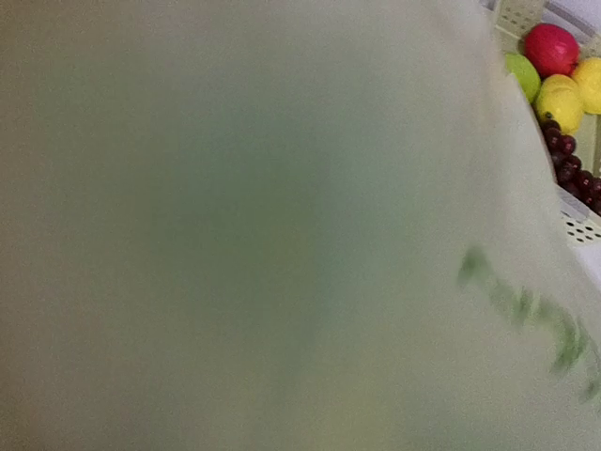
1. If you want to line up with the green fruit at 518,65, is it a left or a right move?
right
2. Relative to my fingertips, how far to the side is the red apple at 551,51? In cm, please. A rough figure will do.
32cm to the right
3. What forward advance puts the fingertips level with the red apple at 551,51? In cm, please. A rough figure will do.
~27cm
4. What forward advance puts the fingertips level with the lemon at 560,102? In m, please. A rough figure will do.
~0.21m
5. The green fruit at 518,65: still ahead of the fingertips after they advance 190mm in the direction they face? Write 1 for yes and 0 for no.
1
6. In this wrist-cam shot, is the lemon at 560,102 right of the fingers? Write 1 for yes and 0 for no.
1
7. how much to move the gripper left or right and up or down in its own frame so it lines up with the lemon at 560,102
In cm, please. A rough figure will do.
28cm to the right, 10cm up
